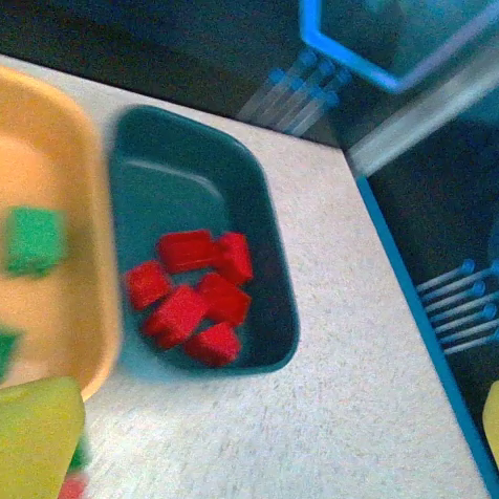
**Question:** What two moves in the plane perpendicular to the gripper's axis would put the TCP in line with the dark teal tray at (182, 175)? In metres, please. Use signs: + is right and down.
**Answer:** [-0.109, 0.054]

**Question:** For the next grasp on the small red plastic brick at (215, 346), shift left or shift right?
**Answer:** left

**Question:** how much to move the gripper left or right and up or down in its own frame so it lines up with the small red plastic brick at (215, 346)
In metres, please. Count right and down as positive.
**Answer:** [-0.055, 0.150]

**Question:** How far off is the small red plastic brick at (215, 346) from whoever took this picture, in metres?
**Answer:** 0.336

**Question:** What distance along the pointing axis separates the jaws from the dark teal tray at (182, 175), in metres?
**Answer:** 0.359

